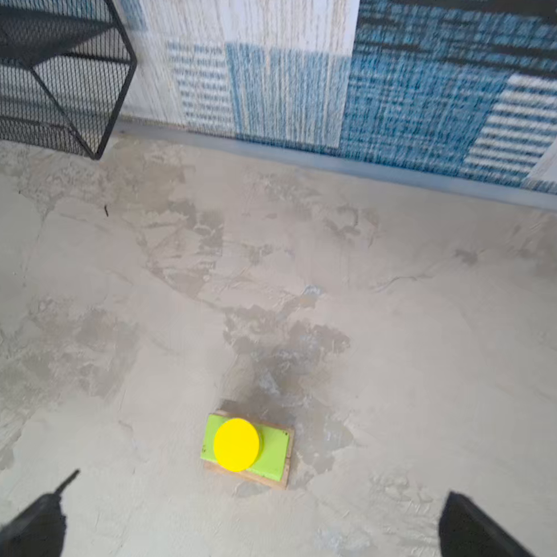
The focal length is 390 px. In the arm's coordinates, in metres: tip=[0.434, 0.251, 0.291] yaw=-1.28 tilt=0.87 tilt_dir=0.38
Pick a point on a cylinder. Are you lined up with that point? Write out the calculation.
Cylinder: at (236, 445)
Spot straight below the gripper: (281, 489)
Error right in the image: about -0.026 m
Error up in the image: about 0.028 m
Image right, in the arm's axes = (cos(yaw), sin(yaw)) = (cos(-1.28), sin(-1.28)) = (0.287, -0.958)
Image up, in the arm's axes = (-sin(yaw), cos(yaw)) = (0.958, 0.287)
Move = error right * image right + error up * image up = -0.026 * (0.287, -0.958) + 0.028 * (0.958, 0.287) = (0.019, 0.033) m
Target = tip + move = (0.434, 0.251) + (0.019, 0.033) = (0.453, 0.284) m
Length of the move = sqrt(0.019^2 + 0.033^2) = 0.038 m
Lined up (within 0.02 m)? 0.038 >= 0.02, so no
